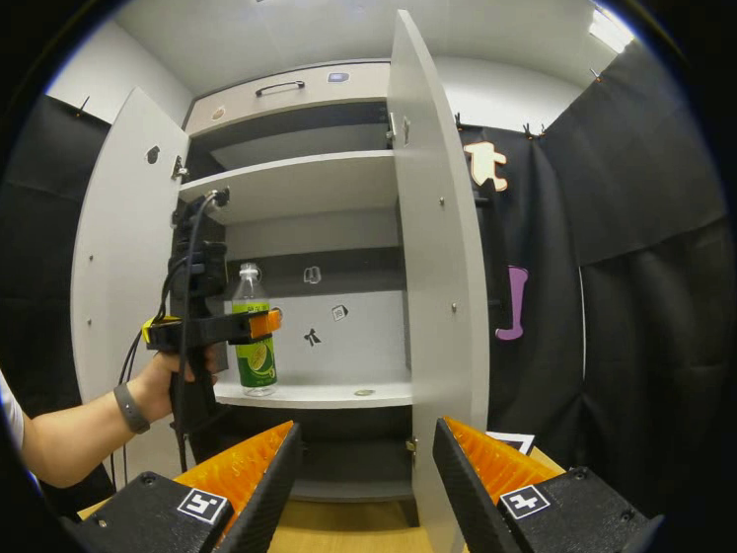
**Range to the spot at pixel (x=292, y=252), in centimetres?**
77.3

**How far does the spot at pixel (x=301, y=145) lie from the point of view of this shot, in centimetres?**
66.0

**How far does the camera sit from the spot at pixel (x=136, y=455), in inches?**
10.6

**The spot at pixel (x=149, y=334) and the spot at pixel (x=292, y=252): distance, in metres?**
0.560

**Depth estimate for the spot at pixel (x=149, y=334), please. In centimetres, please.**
22.9

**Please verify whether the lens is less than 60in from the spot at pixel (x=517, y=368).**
yes

